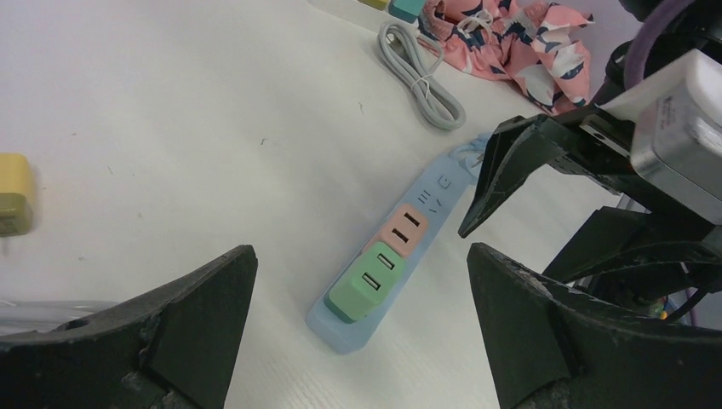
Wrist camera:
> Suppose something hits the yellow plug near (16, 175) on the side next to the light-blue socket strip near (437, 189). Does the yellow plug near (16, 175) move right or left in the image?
Left
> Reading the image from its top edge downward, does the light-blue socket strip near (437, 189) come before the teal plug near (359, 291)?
Yes
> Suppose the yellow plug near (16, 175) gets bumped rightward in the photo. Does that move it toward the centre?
Yes
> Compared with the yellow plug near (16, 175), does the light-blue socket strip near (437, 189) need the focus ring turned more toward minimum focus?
No
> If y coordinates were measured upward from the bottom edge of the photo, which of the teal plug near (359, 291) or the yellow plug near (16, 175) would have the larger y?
The yellow plug
